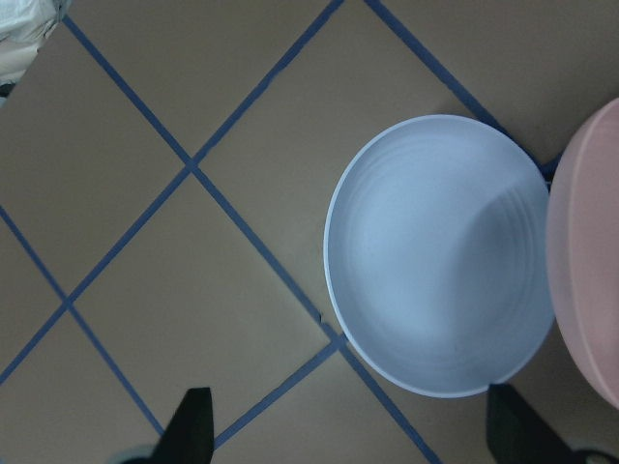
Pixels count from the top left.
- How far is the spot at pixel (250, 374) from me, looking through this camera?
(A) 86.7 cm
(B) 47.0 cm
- B
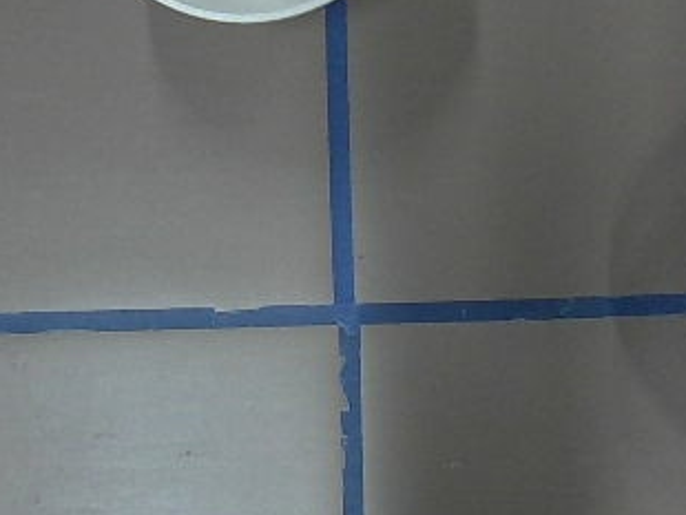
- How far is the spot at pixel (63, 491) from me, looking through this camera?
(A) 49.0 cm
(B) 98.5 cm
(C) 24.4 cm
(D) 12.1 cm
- A
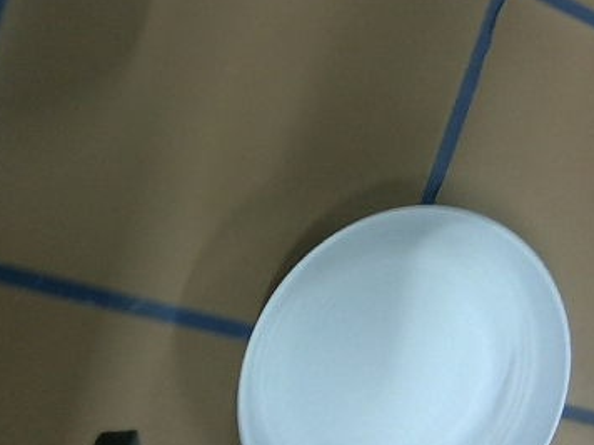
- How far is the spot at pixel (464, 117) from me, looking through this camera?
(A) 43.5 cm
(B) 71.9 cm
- A
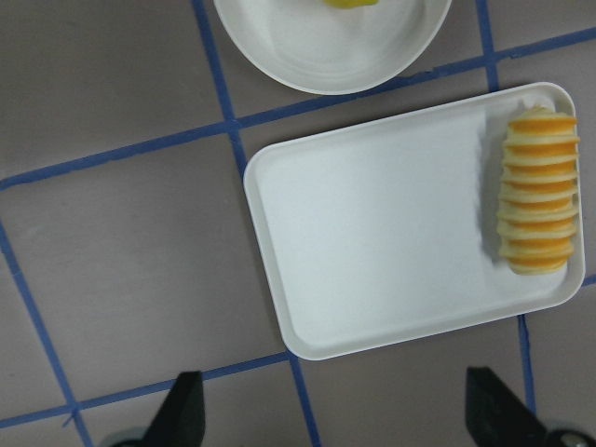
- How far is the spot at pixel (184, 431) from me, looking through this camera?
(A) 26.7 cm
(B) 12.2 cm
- B
